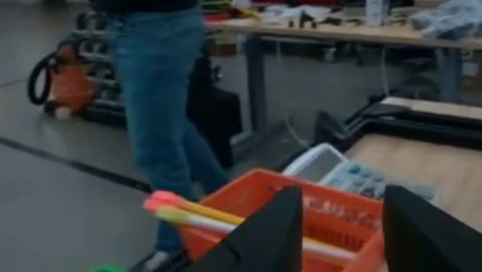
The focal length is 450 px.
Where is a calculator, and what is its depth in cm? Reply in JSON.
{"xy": [323, 168], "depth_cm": 48.7}
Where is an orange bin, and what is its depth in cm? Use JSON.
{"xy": [341, 216], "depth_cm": 39.3}
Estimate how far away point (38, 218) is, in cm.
204.4
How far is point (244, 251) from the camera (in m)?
0.071
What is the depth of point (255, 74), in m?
2.841
